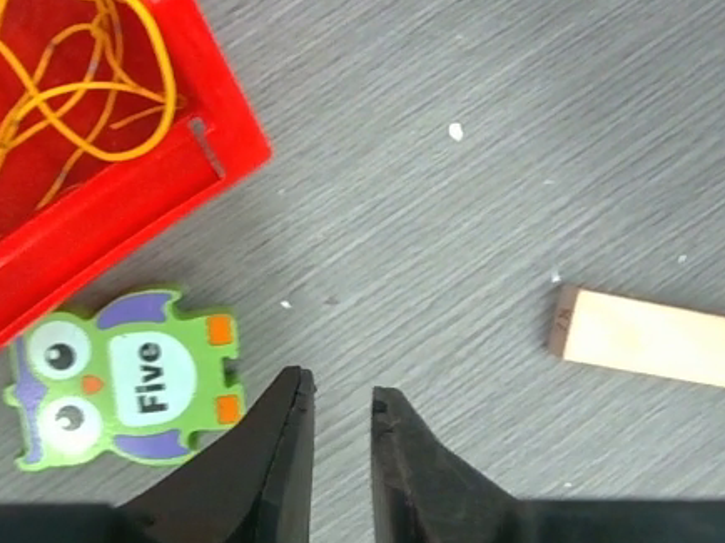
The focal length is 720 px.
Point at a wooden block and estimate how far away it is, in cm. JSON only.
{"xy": [622, 333], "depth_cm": 24.7}
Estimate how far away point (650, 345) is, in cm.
24.9
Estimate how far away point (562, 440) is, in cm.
26.5
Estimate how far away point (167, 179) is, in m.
0.190
